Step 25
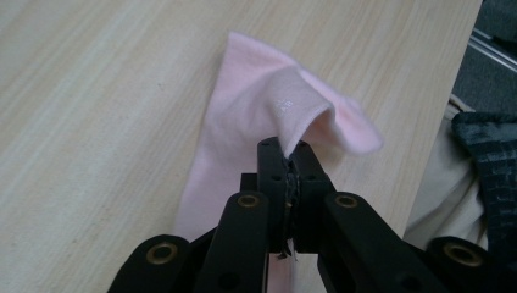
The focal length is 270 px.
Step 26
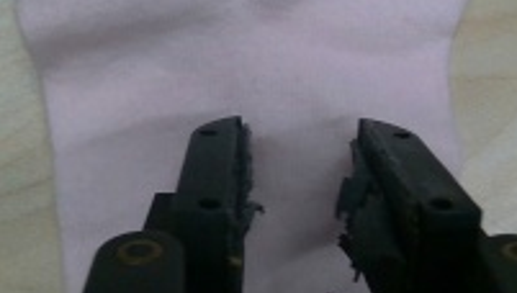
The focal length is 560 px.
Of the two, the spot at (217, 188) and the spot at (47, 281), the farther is the spot at (47, 281).
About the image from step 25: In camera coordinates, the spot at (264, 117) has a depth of 121 mm.
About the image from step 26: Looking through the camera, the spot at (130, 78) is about 109 mm away.
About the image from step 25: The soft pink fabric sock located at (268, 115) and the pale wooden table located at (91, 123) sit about 96 mm from each other.
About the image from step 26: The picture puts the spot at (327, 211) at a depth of 111 mm.
